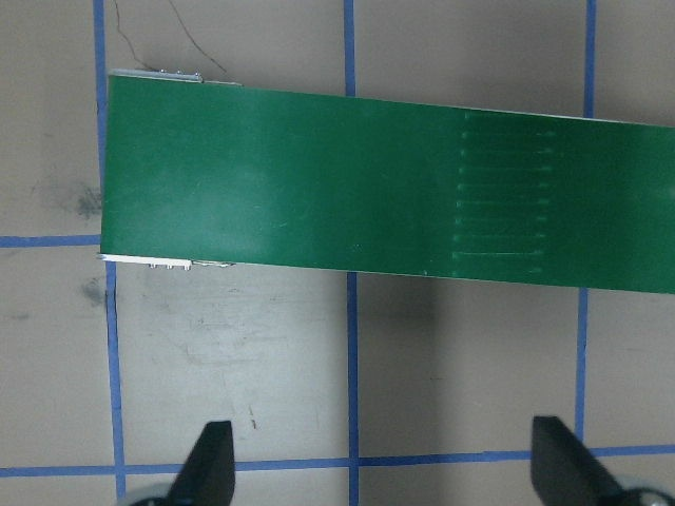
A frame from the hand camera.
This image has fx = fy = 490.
Measured in 3D, the distance from the spot at <400, 287> to the spot at <622, 390> is 0.265 m.
A straight line from the spot at <8, 399> to the spot at <75, 182> would be 0.231 m long.
The camera sees the spot at <400, 287> at a depth of 0.501 m.
The z-distance from the camera to the spot at <75, 182> is 0.480 m.
The estimated depth of the spot at <148, 471> from the camera is 0.503 m.
The spot at <622, 390> lies at roughly 0.518 m from the camera.
The segment joining the spot at <309, 74> and the spot at <148, 471> has a length of 0.437 m.
